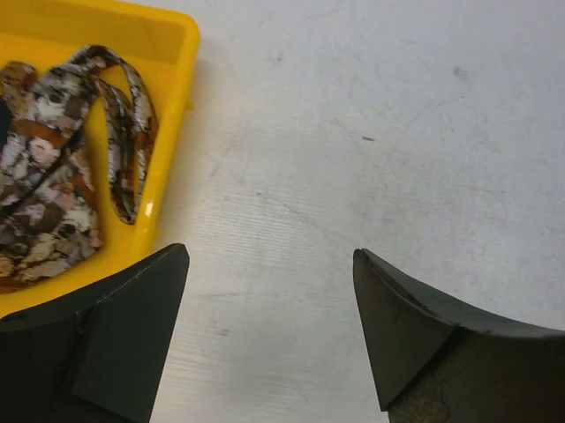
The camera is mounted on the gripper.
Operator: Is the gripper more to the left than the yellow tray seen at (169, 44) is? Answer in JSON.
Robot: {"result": false}
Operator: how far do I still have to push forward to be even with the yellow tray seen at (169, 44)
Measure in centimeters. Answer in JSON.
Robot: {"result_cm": 24.1}
